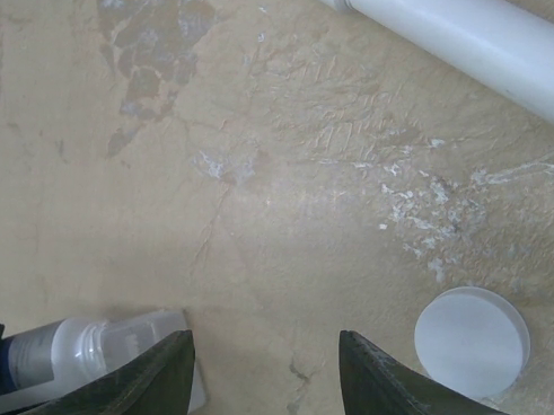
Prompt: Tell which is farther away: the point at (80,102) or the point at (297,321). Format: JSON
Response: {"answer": "point at (80,102)"}

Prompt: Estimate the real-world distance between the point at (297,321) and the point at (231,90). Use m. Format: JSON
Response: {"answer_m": 0.121}

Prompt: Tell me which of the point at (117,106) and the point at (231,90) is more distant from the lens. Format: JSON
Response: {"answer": "point at (117,106)"}

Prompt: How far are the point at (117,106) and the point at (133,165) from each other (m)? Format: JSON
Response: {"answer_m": 0.039}

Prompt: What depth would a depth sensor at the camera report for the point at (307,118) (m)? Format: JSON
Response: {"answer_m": 0.227}

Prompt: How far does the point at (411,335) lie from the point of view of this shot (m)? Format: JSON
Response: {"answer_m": 0.204}

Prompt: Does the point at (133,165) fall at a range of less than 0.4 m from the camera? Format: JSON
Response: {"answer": true}

